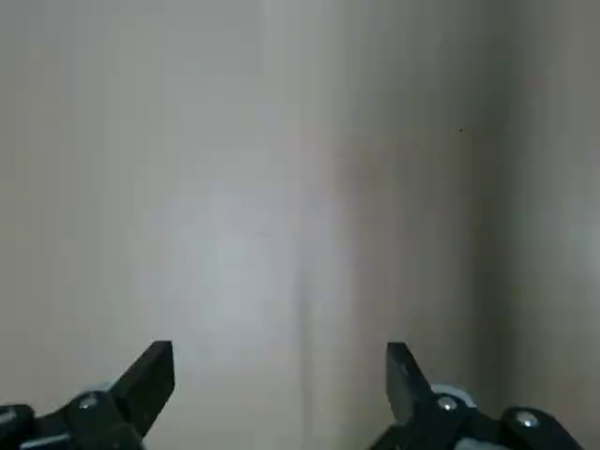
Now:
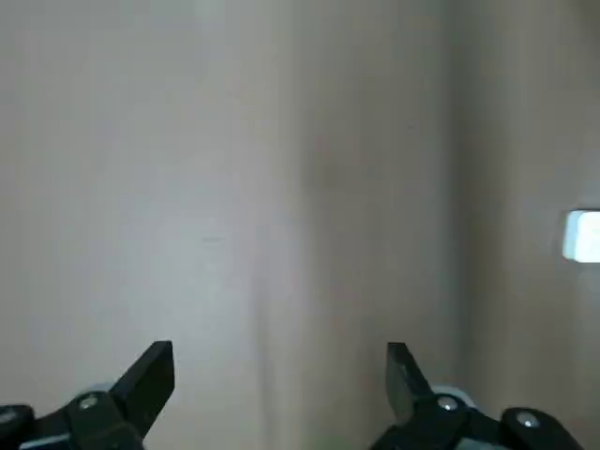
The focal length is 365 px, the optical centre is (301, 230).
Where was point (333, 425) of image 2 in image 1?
[380, 413]
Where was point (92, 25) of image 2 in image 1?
[180, 35]
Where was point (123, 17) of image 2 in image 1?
[207, 27]
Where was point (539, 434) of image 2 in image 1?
on the gripper
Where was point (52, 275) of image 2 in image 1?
[135, 257]
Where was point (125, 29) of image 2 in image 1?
[208, 38]
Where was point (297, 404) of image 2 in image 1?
[347, 390]
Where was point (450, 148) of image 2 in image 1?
[508, 151]
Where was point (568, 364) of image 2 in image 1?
out of view
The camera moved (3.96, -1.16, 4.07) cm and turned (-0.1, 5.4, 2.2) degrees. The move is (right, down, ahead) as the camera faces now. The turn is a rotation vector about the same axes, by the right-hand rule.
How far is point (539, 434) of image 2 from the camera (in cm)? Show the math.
Same point in image 1: it moves with the camera, so can't triangulate
Depth ~ 8.3 cm
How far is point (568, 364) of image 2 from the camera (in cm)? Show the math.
Same point in image 1: out of view, so can't triangulate
Depth ~ 66.6 cm
